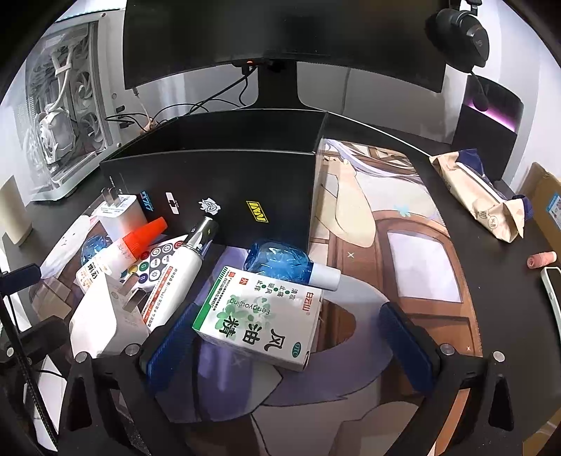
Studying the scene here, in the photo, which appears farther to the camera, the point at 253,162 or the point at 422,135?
the point at 422,135

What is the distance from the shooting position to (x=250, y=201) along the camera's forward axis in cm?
12.3

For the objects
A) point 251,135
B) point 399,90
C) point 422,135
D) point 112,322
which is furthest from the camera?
point 422,135

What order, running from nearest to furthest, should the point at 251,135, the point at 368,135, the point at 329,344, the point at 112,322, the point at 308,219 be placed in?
the point at 112,322 → the point at 329,344 → the point at 308,219 → the point at 251,135 → the point at 368,135

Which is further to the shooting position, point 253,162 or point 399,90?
point 399,90

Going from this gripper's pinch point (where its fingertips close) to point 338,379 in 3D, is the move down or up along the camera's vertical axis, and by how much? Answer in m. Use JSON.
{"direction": "down", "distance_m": 0.030}

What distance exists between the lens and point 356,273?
0.135m

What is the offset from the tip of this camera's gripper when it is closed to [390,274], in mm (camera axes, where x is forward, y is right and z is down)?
(4, 66, -16)

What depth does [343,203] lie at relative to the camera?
0.188m

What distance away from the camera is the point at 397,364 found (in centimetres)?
9.1

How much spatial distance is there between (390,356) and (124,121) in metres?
0.597

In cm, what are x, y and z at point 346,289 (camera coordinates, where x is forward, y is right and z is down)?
(12.6, 3.4, 2.7)

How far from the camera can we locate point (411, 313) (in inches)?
4.42

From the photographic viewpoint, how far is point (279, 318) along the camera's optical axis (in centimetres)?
9.4

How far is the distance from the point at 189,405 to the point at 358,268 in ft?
0.428

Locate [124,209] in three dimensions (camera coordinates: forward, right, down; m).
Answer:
(0.121, -0.121, -0.025)

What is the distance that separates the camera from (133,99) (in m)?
0.307

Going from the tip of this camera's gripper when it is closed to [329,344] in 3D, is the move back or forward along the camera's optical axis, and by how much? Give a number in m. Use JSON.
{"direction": "back", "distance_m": 0.027}

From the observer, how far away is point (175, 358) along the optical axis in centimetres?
7.1

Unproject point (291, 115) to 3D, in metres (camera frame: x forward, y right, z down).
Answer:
(0.180, 0.001, -0.123)

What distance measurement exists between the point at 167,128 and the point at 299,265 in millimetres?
204

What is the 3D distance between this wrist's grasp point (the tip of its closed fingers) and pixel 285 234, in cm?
4.3

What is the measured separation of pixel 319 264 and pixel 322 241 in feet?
0.100

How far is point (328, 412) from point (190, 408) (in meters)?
0.067

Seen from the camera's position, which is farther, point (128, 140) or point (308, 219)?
point (128, 140)

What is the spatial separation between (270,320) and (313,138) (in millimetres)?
174

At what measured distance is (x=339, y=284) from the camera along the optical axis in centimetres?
12.9
